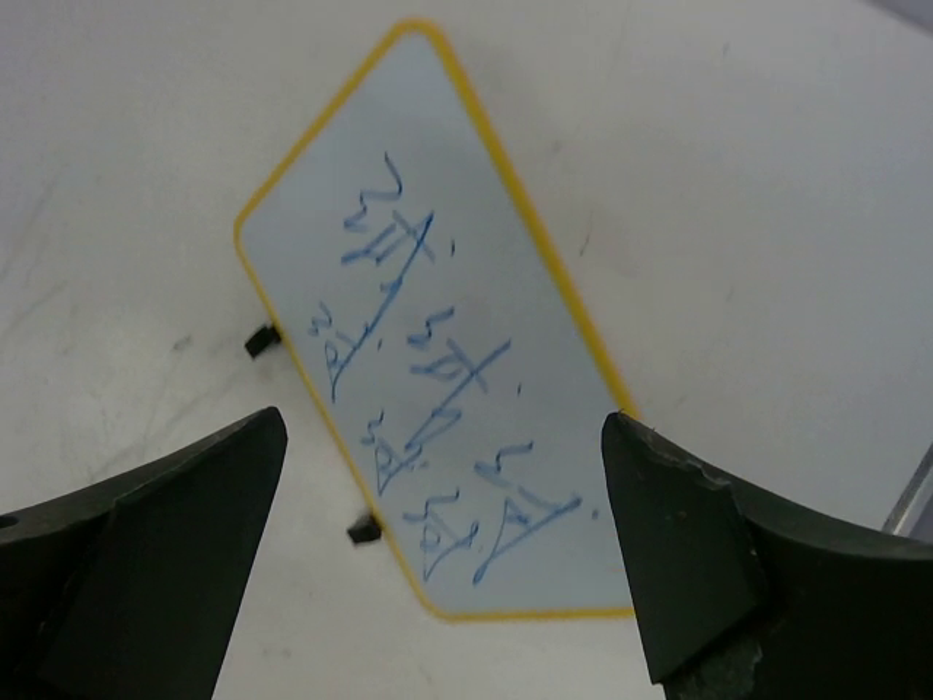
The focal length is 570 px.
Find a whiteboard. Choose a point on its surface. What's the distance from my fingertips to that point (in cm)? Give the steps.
Where the fingertips would meet: pixel (442, 422), depth: about 14.9 cm
Whiteboard: pixel (400, 258), depth: about 29.3 cm
Forward = object depth - fingertip depth = 29.3 - 14.9 = 14.4 cm
Right of the fingertips: about -2.8 cm
Down from the fingertips: about -6.8 cm
Distance = sqrt(forward^2 + right^2 + down^2) = sqrt(14.4^2 + (-2.8)^2 + (-6.8)^2) = 16.2 cm
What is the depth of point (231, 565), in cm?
11.6
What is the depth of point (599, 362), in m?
0.245
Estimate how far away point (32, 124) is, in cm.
40.4
